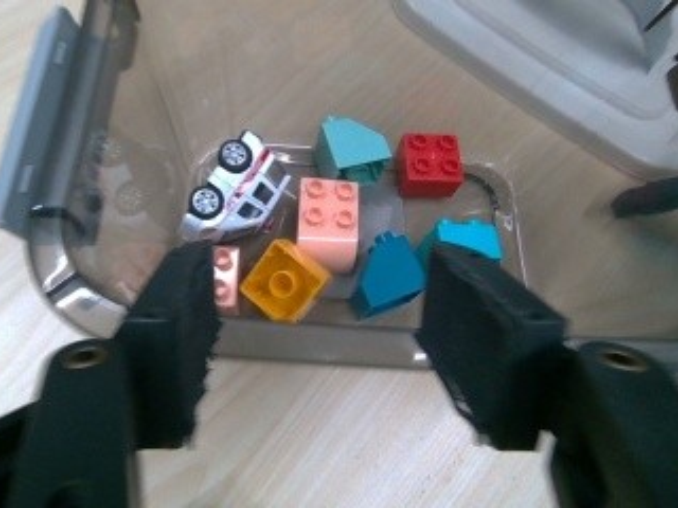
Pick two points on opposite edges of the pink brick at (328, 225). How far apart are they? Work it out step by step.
Real size ≈ 3.0 cm
Edges: (299, 224), (357, 227)
Size in the image = √((357 - 299)² + (227 - 224)²) = 58 px
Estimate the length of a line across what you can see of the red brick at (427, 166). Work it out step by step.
Real size ≈ 3.6 cm
Edges: (427, 134), (427, 197)
Size in the image = 197 - 134 = 63 px
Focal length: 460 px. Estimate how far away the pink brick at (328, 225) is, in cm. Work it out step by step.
Depth = focal length · real size / size in the image = 460 · 3.0 / 58 = 23.8 cm
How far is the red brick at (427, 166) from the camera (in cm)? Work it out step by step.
Depth = focal length · real size / size in the image = 460 · 3.6 / 63 = 26.3 cm
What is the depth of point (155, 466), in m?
0.222
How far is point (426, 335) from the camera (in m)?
0.102
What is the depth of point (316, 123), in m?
0.294
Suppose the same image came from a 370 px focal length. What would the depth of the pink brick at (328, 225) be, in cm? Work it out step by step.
Depth = focal length · real size / size in the image = 370 · 3.0 / 58 = 19.1 cm
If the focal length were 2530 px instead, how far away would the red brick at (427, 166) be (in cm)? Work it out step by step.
Depth = focal length · real size / size in the image = 2530 · 3.6 / 63 = 144.6 cm
